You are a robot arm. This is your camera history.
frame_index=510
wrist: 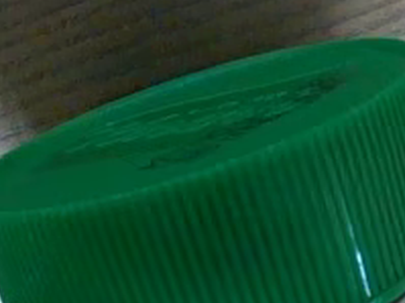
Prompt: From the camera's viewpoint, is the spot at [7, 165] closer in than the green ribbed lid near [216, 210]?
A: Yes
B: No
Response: B: No

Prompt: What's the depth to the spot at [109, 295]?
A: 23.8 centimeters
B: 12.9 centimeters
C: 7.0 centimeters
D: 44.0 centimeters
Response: C: 7.0 centimeters

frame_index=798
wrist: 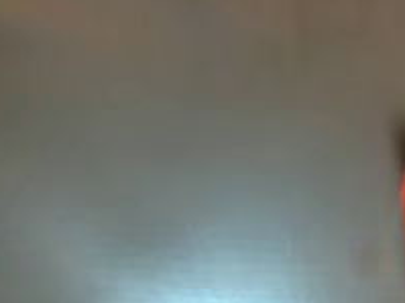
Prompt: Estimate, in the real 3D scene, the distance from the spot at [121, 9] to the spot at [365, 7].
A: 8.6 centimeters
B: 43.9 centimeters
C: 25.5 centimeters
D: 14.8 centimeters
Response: A: 8.6 centimeters

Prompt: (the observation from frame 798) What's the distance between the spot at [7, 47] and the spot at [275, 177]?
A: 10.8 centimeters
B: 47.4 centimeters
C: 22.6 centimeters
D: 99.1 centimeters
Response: A: 10.8 centimeters

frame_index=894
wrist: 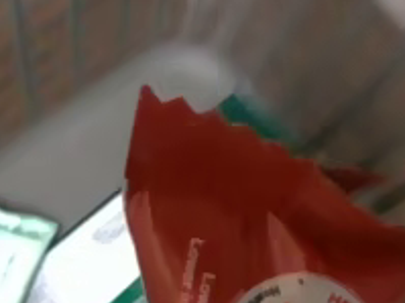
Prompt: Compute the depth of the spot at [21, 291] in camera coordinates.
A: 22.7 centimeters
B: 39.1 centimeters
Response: B: 39.1 centimeters

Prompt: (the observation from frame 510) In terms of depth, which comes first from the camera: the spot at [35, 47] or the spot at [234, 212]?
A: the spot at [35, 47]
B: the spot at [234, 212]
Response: B: the spot at [234, 212]

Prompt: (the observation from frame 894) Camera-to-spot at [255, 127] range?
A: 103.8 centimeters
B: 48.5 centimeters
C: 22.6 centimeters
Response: B: 48.5 centimeters

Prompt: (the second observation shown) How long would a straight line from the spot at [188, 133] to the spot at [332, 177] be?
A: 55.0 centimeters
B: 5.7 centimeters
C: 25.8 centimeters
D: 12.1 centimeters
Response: B: 5.7 centimeters

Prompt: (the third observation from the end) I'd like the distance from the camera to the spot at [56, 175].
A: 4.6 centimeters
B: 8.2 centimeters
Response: B: 8.2 centimeters

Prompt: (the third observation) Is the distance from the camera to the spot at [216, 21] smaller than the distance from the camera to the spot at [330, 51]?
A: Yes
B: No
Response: B: No

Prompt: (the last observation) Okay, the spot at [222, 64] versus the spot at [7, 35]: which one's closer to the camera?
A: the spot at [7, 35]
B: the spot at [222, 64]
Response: A: the spot at [7, 35]

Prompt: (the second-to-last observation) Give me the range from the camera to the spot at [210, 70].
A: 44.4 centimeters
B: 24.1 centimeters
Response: B: 24.1 centimeters

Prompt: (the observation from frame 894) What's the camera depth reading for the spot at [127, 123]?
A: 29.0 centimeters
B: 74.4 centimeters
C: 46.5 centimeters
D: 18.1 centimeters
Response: C: 46.5 centimeters

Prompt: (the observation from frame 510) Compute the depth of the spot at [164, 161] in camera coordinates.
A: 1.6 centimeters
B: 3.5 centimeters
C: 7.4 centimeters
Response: C: 7.4 centimeters

